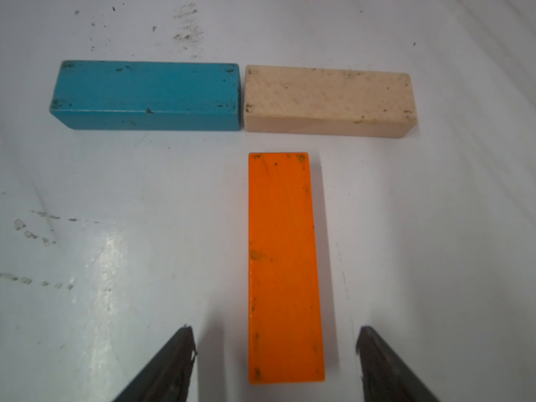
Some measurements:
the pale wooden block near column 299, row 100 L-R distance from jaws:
Right 0.5 inches.
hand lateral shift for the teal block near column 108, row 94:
Left 3.2 inches.
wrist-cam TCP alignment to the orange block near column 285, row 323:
Right 0.2 inches, up 0.3 inches.
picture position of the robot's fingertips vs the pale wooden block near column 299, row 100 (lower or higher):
Lower.
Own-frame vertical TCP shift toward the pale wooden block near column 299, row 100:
Up.
